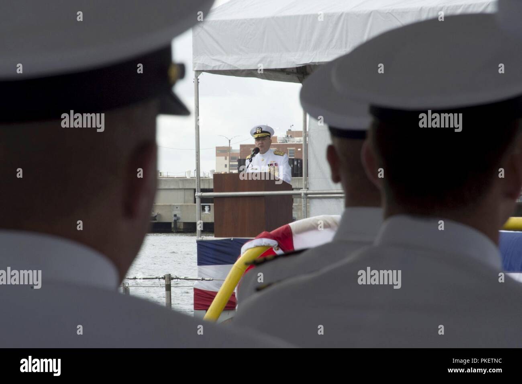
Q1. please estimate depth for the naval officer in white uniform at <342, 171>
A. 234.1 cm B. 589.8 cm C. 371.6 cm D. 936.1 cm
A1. A

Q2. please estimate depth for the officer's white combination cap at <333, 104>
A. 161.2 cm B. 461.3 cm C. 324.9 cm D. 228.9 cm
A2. D

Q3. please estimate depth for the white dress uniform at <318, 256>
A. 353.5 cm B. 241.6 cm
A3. B

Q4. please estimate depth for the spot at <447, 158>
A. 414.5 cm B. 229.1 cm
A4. B

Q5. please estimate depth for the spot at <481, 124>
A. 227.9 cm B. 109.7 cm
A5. A

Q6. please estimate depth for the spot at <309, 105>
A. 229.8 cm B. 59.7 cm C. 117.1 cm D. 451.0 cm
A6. A

